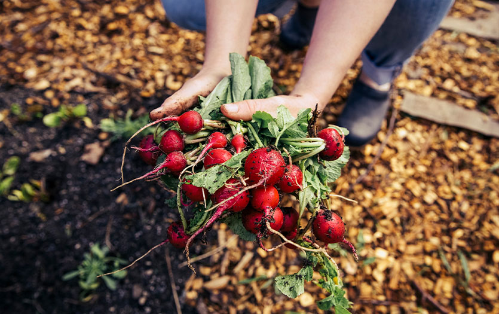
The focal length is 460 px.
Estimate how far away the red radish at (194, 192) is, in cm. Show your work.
Endpoints: (181, 185), (207, 198)
True span ≈ 2.6 cm
Span in pixels = √((207 − 181)² + (198 − 185)²) = 29 px
Distance = focal length × true span ÷ span in pixels = 460 × 2.6 ÷ 29 = 41.2 cm
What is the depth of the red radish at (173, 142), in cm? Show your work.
Endpoints: (158, 145), (184, 145)
True span ≈ 2.4 cm
Span in pixels = 184 − 158 = 26 px
Distance = focal length × true span ÷ span in pixels = 460 × 2.4 ÷ 26 = 42.5 cm
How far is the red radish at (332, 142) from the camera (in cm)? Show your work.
Endpoints: (330, 127), (330, 161)
True span ≈ 3.2 cm
Span in pixels = 161 − 127 = 34 px
Distance = focal length × true span ÷ span in pixels = 460 × 3.2 ÷ 34 = 43.3 cm
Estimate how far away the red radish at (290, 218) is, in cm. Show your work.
Endpoints: (289, 207), (289, 232)
True span ≈ 2.4 cm
Span in pixels = 232 − 207 = 25 px
Distance = focal length × true span ÷ span in pixels = 460 × 2.4 ÷ 25 = 44.2 cm
